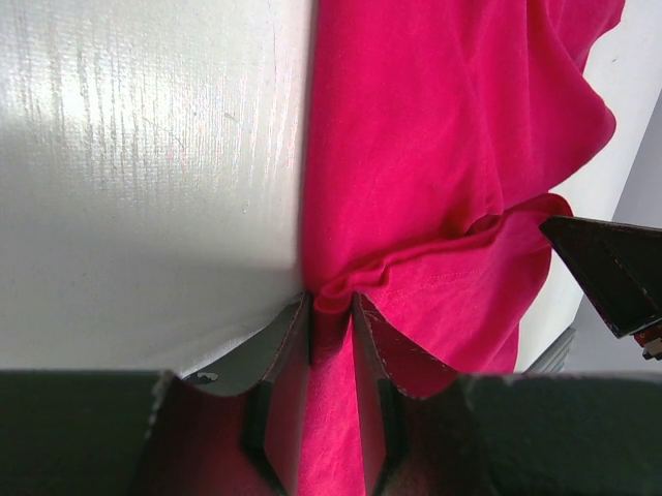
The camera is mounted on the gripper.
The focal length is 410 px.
Estimate how far from the lens the surface at (561, 217) is. -> Approximately 25.8 cm.
Guess how far the surface at (597, 58) is from the lens. -> I'd say 30.7 cm.
Depth comparison between the shirt at (434, 155) and the surface at (473, 317): which is farther? -> The surface at (473, 317).
Say whether the surface at (151, 56) is located less than 20 cm from the camera that shot this. -> Yes
Need the closer of the surface at (594, 172) and the surface at (23, 359) to the camera. -> The surface at (23, 359) sits closer.
Estimate the camera's range to the surface at (420, 320). -> 20.7 cm from the camera.
I need the actual distance from the surface at (473, 317) to the surface at (23, 359), not the on-screen one. -> roughly 22.2 cm
What is the true 3D distance from the shirt at (434, 155) to the surface at (420, 320)? -> I'd say 8.2 cm.
